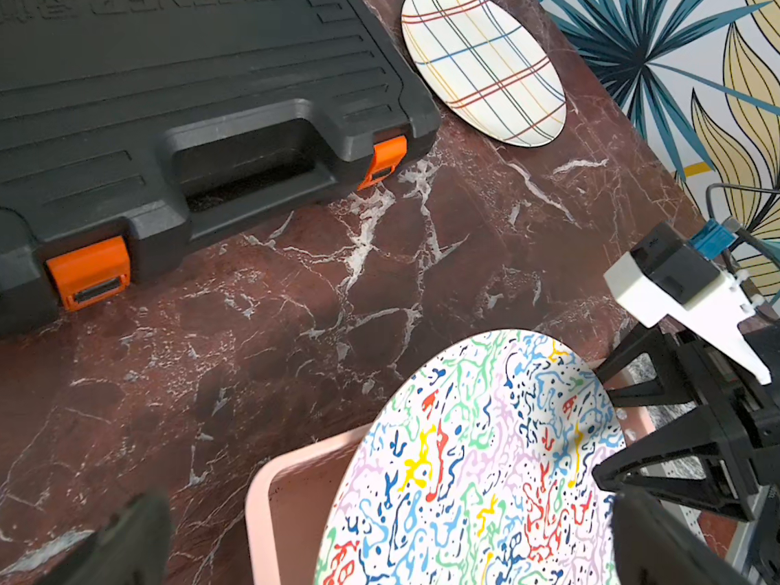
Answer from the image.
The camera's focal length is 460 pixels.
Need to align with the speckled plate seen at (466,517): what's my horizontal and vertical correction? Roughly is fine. right by 47 millimetres / down by 174 millimetres
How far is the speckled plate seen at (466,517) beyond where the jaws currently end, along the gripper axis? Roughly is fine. 118 millimetres
